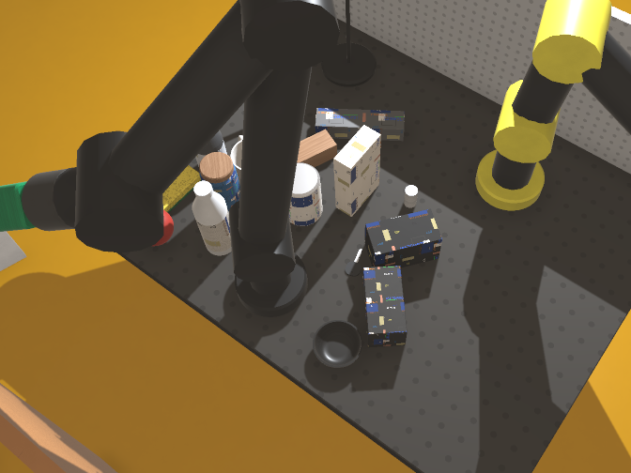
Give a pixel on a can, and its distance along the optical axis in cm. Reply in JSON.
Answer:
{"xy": [305, 196], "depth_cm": 130.6}

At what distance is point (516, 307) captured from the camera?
4.239ft

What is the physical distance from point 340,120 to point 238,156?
225mm

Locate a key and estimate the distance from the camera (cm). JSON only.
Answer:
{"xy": [354, 267], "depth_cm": 134.6}

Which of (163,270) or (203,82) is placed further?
(163,270)

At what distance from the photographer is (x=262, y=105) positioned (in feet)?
2.83

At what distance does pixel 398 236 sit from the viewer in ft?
4.24

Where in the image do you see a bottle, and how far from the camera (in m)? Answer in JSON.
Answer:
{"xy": [212, 219], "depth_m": 1.264}

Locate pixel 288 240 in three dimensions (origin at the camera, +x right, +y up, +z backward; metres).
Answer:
(-0.042, -0.007, -1.162)

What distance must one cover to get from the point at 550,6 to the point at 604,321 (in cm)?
55.4

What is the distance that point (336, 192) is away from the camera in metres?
1.36

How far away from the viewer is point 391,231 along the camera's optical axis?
4.255 feet

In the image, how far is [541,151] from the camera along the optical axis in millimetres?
1225

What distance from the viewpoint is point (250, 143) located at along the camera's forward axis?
0.94 metres

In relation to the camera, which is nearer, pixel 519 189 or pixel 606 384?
pixel 519 189

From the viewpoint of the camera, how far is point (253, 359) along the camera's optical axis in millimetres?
2231

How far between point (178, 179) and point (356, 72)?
43.9 cm

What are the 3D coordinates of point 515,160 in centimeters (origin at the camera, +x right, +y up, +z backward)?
(34.7, 13.3, -126.8)

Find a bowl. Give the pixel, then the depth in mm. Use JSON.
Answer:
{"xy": [337, 343], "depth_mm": 1273}

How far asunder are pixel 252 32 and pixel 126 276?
5.845 ft
